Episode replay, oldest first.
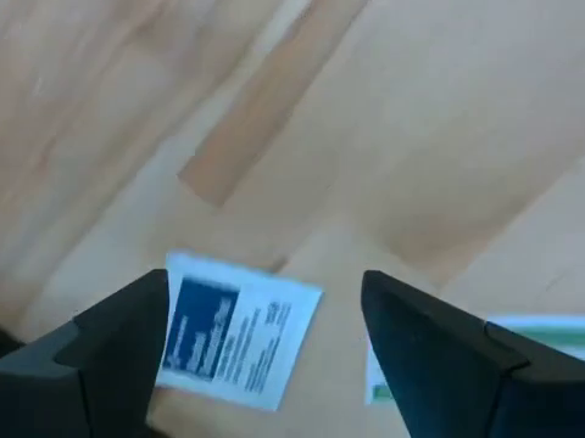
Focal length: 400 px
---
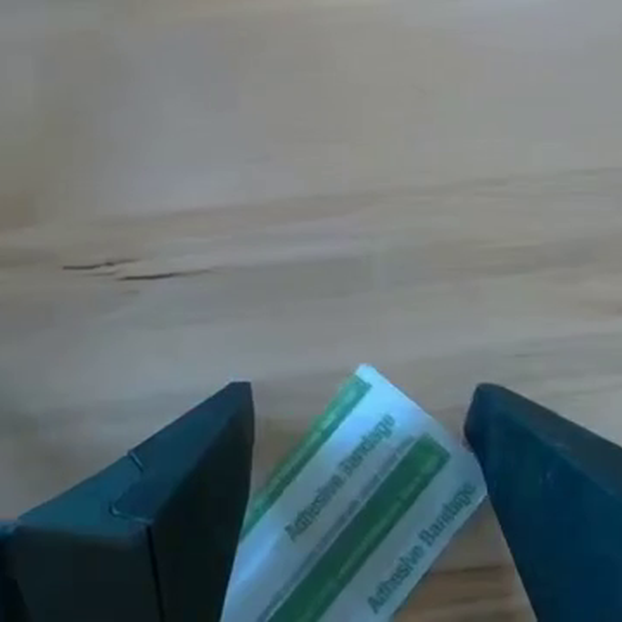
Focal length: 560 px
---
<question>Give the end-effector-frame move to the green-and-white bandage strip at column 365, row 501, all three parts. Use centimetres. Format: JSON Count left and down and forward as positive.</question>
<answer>{"left_cm": 0.3, "down_cm": 1.1, "forward_cm": -1.2}</answer>
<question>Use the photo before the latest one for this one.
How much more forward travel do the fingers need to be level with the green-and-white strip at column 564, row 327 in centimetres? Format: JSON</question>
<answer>{"value_cm": 1.3}</answer>
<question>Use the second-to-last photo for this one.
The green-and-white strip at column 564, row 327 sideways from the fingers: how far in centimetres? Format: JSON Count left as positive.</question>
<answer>{"left_cm": -9.8}</answer>
